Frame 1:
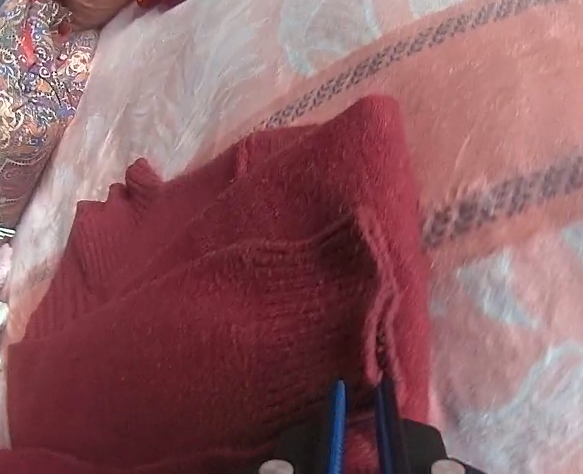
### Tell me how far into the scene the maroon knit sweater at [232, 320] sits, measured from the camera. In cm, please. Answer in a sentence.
In camera coordinates, the maroon knit sweater at [232, 320] has a depth of 18.5cm.

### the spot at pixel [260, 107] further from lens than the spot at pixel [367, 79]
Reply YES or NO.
YES.

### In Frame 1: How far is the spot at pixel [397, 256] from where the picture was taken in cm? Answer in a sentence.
The estimated depth of the spot at pixel [397, 256] from the camera is 14.8cm.

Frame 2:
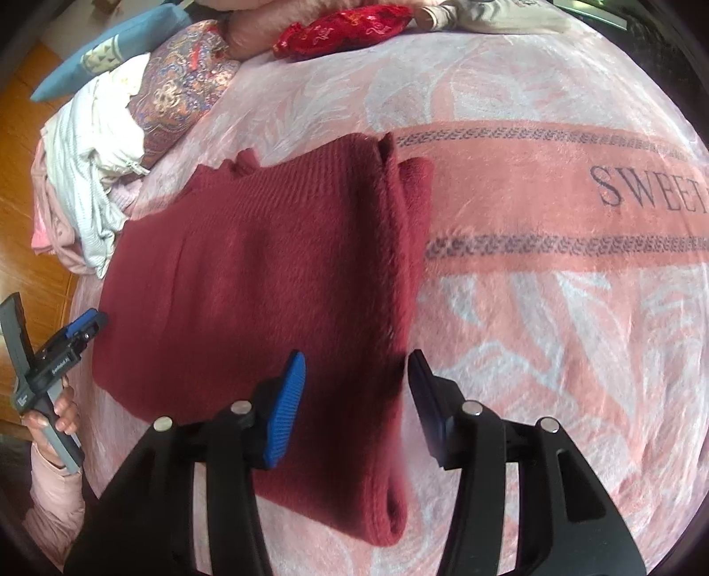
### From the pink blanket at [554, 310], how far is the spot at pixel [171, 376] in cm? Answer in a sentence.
Taking depth into account, the pink blanket at [554, 310] and the spot at pixel [171, 376] are 29.3cm apart.

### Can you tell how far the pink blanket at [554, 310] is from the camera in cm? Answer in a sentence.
The image puts the pink blanket at [554, 310] at a depth of 13.3cm.

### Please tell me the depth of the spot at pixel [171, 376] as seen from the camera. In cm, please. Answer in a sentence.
The spot at pixel [171, 376] lies at roughly 18.9cm from the camera.

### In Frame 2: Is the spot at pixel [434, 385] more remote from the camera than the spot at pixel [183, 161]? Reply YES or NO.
NO.

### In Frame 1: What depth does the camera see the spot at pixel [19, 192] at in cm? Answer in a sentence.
In camera coordinates, the spot at pixel [19, 192] has a depth of 50.4cm.

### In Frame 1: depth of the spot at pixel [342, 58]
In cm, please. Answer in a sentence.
The distance between the camera and the spot at pixel [342, 58] comes out to 23.7cm.

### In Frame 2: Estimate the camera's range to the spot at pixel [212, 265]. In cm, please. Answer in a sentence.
The range from the camera to the spot at pixel [212, 265] is 20.1cm.

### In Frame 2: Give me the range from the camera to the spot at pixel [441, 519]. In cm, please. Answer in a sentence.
The range from the camera to the spot at pixel [441, 519] is 11.7cm.

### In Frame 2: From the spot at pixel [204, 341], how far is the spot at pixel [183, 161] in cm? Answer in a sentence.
As the crow flies, the spot at pixel [204, 341] to the spot at pixel [183, 161] is 39.2cm.

